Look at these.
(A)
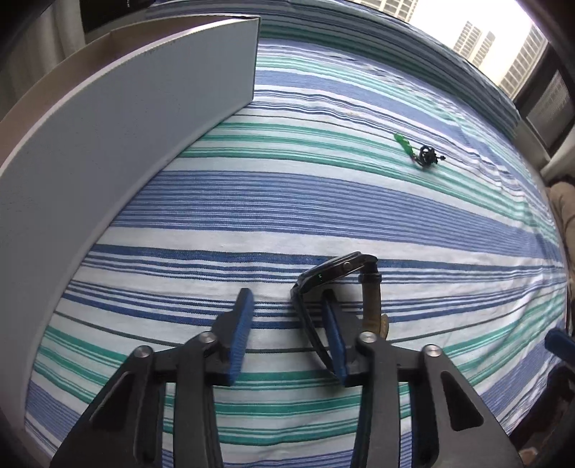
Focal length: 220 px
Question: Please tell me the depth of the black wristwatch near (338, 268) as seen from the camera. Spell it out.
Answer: Eleven centimetres

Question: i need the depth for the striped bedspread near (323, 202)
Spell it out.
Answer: Sixteen centimetres

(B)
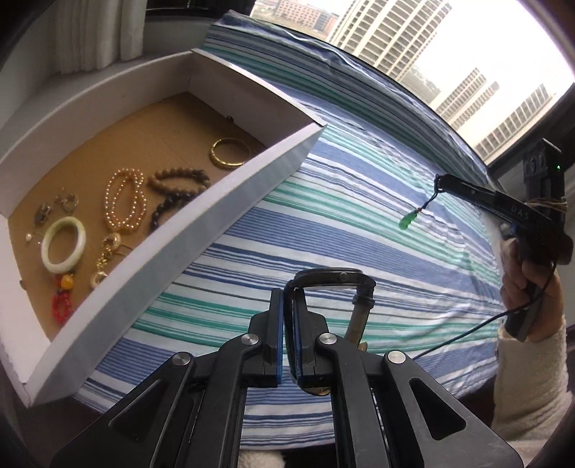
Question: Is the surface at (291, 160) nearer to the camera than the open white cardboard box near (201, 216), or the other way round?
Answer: The open white cardboard box near (201, 216)

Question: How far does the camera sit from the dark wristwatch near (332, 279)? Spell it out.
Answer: Eleven centimetres

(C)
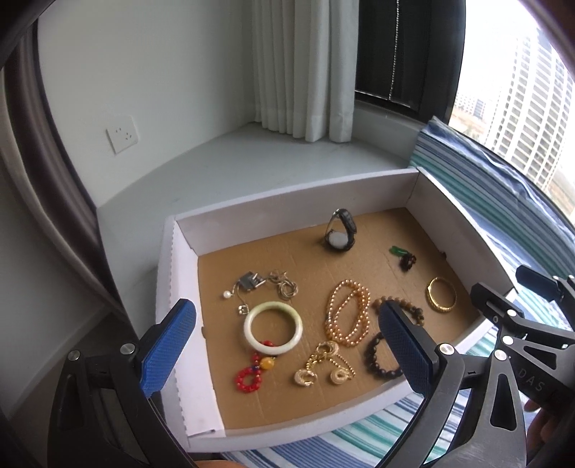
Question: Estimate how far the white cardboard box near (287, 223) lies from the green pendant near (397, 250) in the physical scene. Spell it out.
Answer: Twenty centimetres

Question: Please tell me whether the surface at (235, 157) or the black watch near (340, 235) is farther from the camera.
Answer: The surface at (235, 157)

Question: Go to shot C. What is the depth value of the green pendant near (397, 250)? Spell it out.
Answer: Thirty-six centimetres

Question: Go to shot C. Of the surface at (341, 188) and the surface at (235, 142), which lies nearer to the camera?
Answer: The surface at (341, 188)

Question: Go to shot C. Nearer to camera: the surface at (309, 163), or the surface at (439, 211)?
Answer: The surface at (439, 211)

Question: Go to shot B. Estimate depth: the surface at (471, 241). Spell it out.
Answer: Fifty-five centimetres

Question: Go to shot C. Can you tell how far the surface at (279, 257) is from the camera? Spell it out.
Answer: Thirty-seven centimetres

